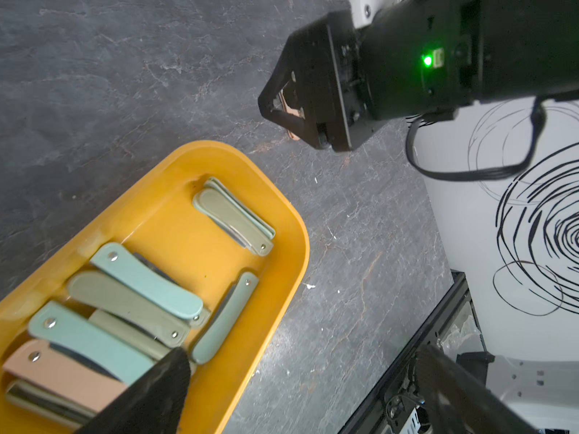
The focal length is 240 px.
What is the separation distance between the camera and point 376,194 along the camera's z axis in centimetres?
45.5

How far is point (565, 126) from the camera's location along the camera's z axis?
0.409 metres

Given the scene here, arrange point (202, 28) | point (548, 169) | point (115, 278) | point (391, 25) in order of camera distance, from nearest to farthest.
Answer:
1. point (391, 25)
2. point (115, 278)
3. point (202, 28)
4. point (548, 169)

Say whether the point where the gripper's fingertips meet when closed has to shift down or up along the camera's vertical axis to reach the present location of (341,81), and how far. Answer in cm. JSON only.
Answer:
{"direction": "up", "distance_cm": 12.0}

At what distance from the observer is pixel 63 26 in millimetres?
235

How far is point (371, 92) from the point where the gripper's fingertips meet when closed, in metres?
0.137

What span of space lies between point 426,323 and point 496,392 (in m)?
0.187

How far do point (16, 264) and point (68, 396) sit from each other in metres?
0.101

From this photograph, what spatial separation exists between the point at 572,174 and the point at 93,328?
72.2 centimetres

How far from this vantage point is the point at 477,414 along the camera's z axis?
0.060 metres

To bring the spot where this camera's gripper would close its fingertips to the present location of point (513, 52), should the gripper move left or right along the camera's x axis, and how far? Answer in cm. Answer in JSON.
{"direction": "right", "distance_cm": 9.0}

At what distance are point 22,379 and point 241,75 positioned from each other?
345 millimetres

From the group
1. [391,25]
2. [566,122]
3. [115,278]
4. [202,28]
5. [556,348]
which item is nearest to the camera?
[391,25]

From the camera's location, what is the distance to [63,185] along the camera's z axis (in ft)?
0.711

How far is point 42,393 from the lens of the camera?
6.87 inches

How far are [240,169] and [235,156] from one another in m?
0.018

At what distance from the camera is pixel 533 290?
1.657 feet

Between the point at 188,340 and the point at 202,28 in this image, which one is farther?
the point at 202,28

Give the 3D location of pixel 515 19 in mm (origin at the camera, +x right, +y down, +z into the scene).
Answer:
(91, -74, 94)

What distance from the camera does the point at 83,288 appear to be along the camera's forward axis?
19.3cm

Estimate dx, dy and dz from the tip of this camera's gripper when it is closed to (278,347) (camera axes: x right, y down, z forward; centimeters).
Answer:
(-1.8, 10.0, 20.4)

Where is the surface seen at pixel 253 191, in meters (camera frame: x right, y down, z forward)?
(-0.039, -0.026, 0.271)

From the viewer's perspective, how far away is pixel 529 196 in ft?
1.538

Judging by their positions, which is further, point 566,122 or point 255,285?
point 566,122

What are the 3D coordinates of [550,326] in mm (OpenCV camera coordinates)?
(573, 226, 498)

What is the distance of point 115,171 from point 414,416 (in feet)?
1.841

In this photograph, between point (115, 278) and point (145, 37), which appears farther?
point (145, 37)
